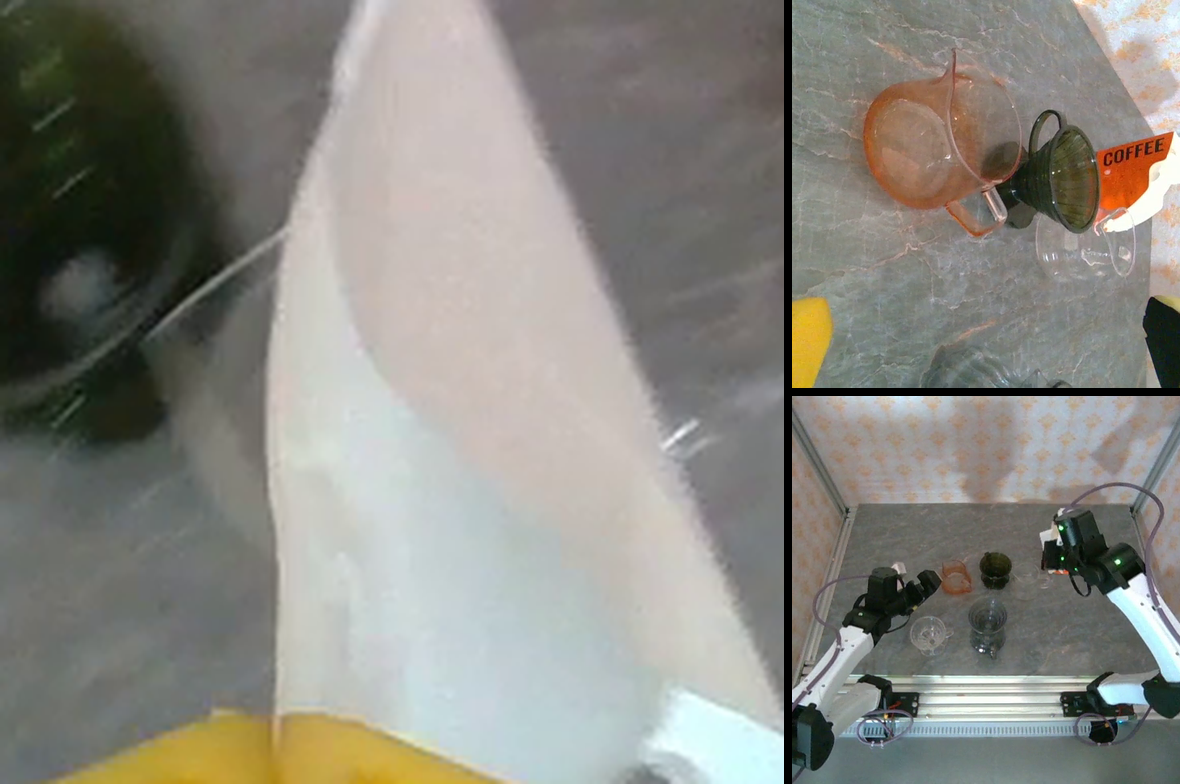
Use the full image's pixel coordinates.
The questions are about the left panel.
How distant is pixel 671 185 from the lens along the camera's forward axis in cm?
42.9

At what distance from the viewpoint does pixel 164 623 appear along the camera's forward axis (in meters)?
0.418

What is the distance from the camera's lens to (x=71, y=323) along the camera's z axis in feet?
1.427

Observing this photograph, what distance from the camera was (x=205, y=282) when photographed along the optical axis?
426mm

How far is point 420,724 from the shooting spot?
12.4 centimetres

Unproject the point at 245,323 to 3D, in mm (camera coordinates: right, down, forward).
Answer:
(-40, -19, 433)

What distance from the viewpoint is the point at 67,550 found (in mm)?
424

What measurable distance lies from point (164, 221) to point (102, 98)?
0.042 metres

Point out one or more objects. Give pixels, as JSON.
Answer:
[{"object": "white coffee filter", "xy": [481, 416]}]

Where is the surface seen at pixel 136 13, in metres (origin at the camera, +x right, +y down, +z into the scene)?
(-0.076, -0.112, 0.458)

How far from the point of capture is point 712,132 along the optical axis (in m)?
0.431

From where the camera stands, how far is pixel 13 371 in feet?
1.383
